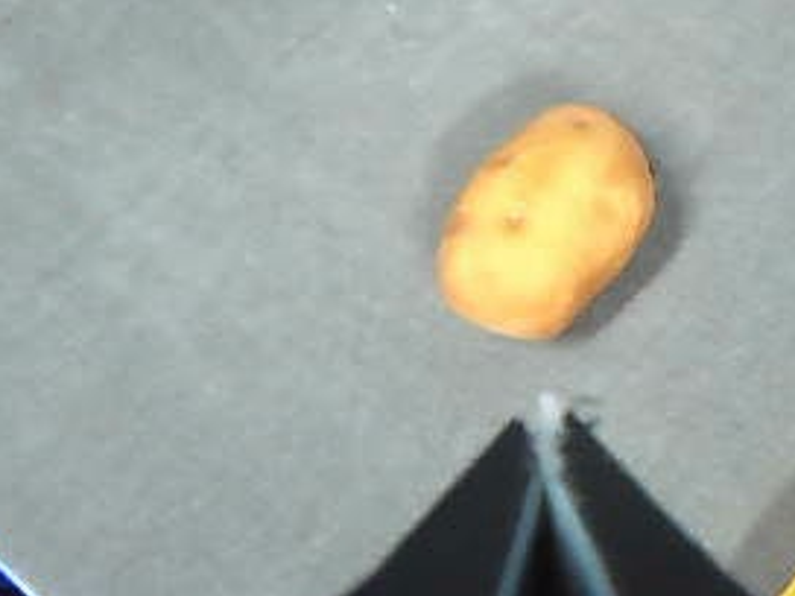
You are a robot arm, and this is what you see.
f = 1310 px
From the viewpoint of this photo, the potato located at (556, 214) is 0.45 m away.
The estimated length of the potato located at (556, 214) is 0.09 m.
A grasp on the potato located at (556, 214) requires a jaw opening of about 0.06 m.
